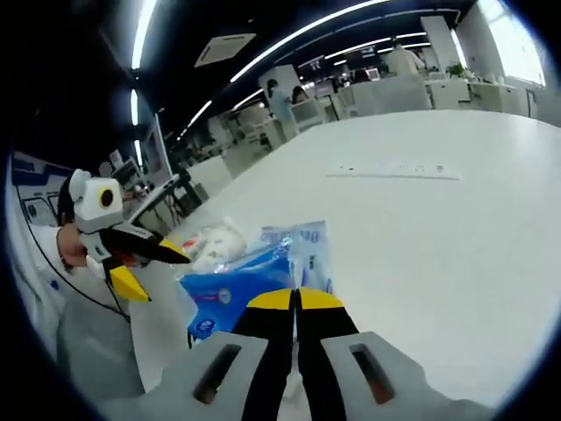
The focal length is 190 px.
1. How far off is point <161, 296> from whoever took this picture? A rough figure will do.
approximately 283 mm
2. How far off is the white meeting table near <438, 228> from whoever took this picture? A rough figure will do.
approximately 179 mm
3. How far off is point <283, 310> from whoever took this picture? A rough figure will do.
approximately 78 mm
